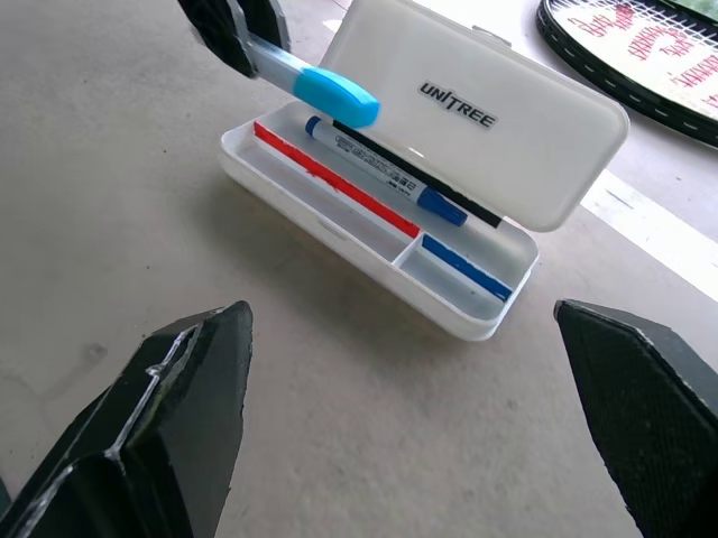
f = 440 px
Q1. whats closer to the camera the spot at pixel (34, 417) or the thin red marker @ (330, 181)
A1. The spot at pixel (34, 417)

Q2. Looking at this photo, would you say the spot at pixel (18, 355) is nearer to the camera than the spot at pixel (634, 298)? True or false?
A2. True

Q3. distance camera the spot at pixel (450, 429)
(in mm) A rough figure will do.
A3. 202 millimeters

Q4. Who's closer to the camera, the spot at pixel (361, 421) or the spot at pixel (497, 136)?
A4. The spot at pixel (361, 421)

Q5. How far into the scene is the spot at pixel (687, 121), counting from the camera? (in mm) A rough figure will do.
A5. 418 millimeters

